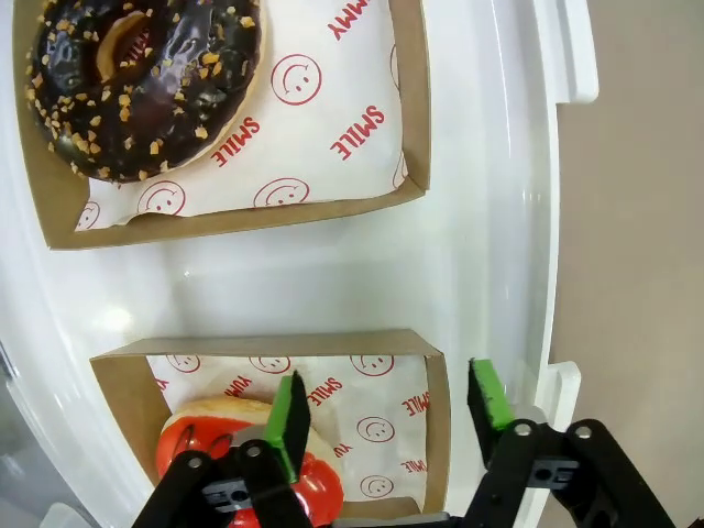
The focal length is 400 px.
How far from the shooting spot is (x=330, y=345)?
0.508ft

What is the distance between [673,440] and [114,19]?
36.8 cm

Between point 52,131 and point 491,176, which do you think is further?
point 491,176

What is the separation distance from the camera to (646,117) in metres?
0.125

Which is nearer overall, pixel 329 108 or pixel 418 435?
pixel 329 108

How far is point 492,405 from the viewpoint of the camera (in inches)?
4.42

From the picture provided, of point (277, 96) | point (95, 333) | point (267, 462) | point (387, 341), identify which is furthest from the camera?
point (95, 333)

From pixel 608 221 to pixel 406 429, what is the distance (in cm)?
13.0

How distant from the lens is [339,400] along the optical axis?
0.173 meters

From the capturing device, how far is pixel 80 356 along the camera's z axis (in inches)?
7.13

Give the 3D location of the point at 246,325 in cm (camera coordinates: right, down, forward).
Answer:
(-4.3, 2.3, 16.3)

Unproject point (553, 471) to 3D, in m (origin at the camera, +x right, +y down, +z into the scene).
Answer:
(0.056, 0.055, 0.090)

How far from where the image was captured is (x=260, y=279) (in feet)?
0.509

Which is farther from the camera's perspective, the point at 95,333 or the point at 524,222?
the point at 95,333

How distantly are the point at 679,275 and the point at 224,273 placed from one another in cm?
21.1

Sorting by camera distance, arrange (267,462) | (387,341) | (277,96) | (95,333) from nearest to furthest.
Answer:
(267,462), (277,96), (387,341), (95,333)

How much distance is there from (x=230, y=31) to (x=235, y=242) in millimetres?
79

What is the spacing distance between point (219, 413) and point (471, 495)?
148mm

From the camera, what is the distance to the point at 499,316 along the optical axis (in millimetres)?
153

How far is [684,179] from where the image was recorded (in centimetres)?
13.2

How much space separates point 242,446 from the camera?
0.102 metres

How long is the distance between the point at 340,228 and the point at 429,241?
1.30 inches

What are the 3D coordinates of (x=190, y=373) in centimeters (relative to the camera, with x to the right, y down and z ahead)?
(-7.5, 4.9, 17.3)
